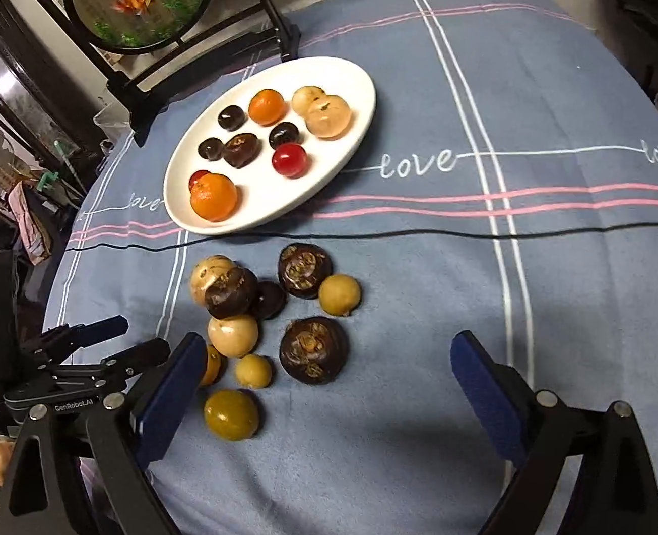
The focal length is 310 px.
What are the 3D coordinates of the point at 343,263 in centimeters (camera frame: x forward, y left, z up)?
(23.0, -1.1, 0.3)

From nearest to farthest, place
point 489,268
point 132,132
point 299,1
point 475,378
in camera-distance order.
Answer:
1. point 475,378
2. point 489,268
3. point 132,132
4. point 299,1

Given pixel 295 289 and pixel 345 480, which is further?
pixel 295 289

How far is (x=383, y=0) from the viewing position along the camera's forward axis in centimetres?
37.0

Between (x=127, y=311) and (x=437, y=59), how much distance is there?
459 millimetres

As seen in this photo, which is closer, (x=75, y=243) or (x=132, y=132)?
(x=75, y=243)

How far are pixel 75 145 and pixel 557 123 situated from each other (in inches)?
75.01

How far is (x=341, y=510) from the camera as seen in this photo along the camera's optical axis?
157 mm

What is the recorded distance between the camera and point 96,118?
87.0 centimetres

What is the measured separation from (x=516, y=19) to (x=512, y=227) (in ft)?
1.060

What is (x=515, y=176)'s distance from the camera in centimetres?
19.5

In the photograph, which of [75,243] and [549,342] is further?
[75,243]

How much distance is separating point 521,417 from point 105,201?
61.3 cm

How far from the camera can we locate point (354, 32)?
0.355m

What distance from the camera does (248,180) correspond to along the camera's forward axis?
0.997 ft

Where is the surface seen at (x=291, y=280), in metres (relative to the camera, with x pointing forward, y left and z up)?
(0.224, 0.027, -0.009)

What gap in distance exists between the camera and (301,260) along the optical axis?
0.735 feet

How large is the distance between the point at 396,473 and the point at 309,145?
0.288m

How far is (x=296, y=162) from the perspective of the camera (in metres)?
0.260

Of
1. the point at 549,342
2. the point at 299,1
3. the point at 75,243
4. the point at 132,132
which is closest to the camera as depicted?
the point at 549,342

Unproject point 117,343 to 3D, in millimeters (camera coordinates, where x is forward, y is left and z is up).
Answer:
(296, 250, -94)

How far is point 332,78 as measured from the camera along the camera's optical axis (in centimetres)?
30.5

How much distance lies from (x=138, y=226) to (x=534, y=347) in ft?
1.455
